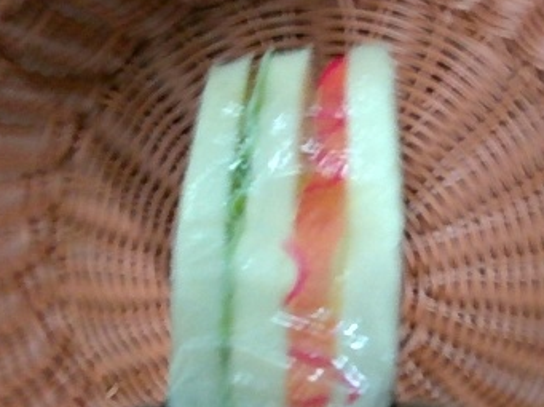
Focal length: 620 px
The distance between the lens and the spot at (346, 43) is 22.2 centimetres.
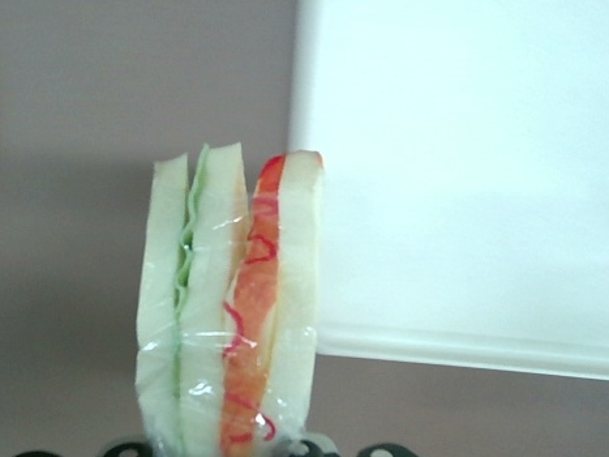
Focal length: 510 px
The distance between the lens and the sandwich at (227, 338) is 13.0 centimetres.
